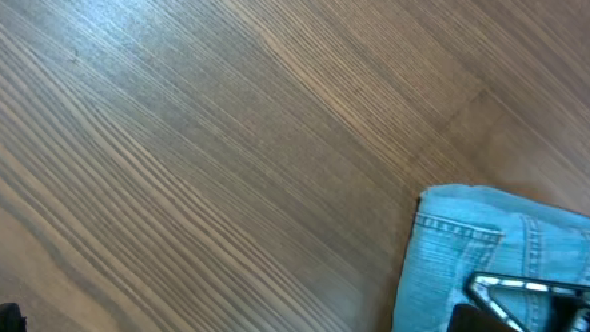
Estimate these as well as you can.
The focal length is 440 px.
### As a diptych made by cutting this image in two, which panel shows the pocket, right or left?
right

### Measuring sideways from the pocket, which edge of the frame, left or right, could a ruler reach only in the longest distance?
left

